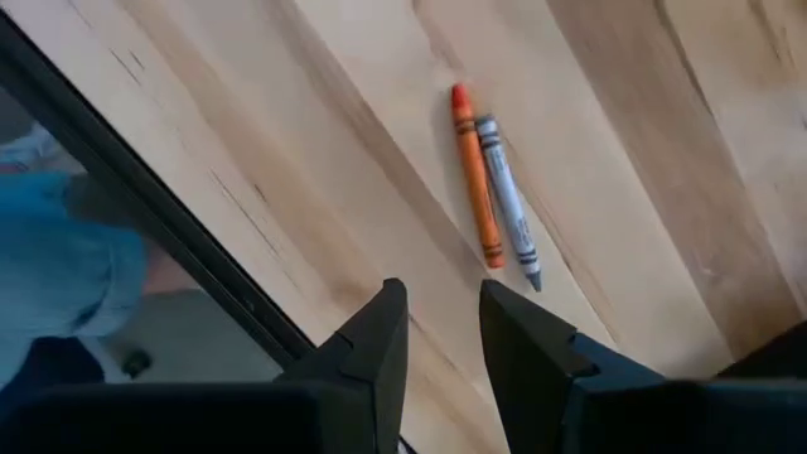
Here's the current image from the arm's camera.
Can you tell me the distance from the gripper's fingers to the grey crayon @ x=507, y=202?
[1] 9.4cm [2] 14.3cm
Answer: 1
Please tell me the depth of the orange crayon @ x=476, y=175 as seen from the camera.
[1] 29.6cm [2] 18.7cm [3] 11.8cm
Answer: 2
Are you pointing at the orange crayon @ x=476, y=175 closely enough that the miss is under 0.9cm?
[1] No [2] Yes
Answer: 1
